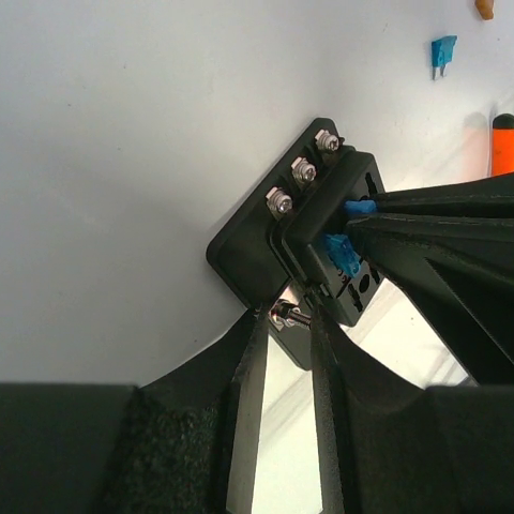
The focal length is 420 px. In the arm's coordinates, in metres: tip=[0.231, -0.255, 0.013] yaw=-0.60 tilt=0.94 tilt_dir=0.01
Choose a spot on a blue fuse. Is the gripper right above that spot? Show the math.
Blue fuse: pixel (441, 47)
Spot straight below the gripper: (266, 307)
Offset right in the picture ≈ 0.129 m
Offset up in the picture ≈ 0.091 m
Picture right, in the arm's axes = (cos(yaw), sin(yaw)) = (cos(-0.60), sin(-0.60)) = (0.825, -0.565)
Picture up, in the arm's axes = (-sin(yaw), cos(yaw)) = (0.565, 0.825)
Move = offset right · picture right + offset up · picture up = 0.129 · (0.825, -0.565) + 0.091 · (0.565, 0.825) = (0.158, 0.002) m
New position = tip + move = (0.231, -0.255) + (0.158, 0.002) = (0.389, -0.253) m
Length of the move = √(0.158² + 0.002²) = 0.158 m
Lined up (within 0.02 m)? 0.158 ≥ 0.02, so no
